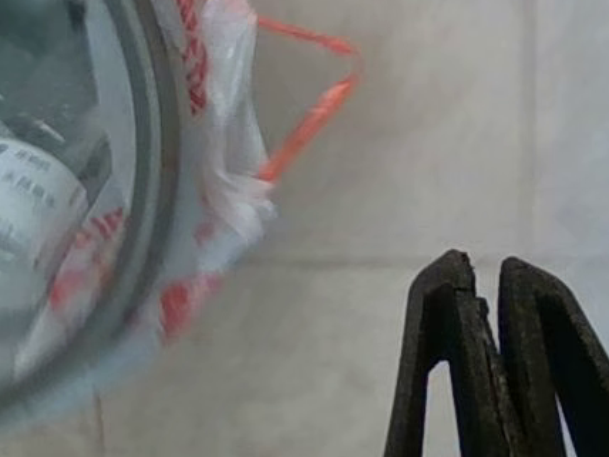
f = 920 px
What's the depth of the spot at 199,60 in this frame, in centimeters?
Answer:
38.0
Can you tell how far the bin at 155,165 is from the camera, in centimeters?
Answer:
36.5
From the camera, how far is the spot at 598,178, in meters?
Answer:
0.605
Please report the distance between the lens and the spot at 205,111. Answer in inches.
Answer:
15.2
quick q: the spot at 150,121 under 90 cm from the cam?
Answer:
yes
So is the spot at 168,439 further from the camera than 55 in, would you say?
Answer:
no
